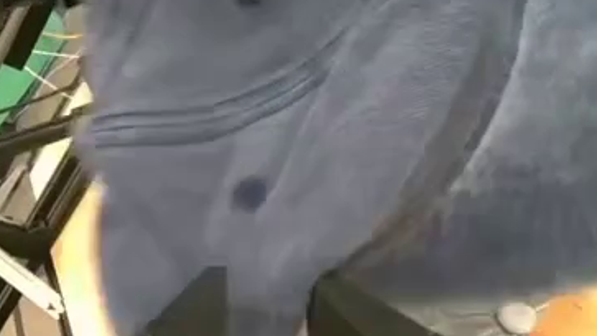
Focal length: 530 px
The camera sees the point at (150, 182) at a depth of 0.106m.
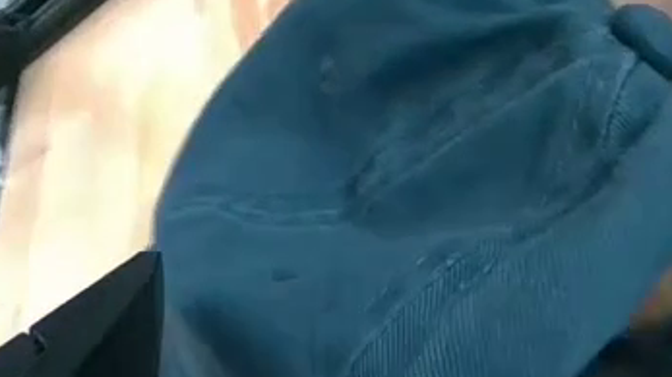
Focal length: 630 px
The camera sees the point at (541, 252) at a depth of 0.088m.
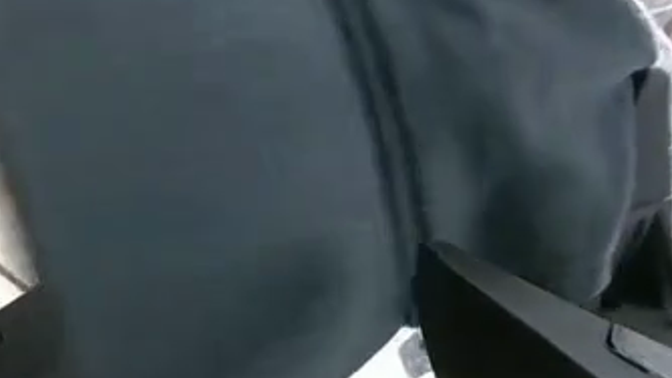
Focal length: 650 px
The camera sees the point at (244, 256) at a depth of 0.100m.
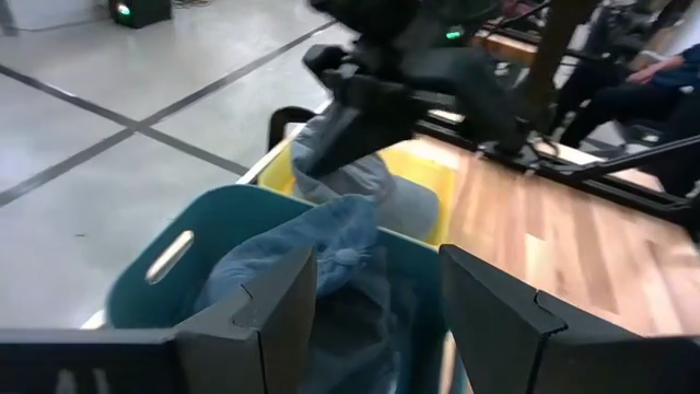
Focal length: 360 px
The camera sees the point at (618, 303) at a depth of 0.514m.
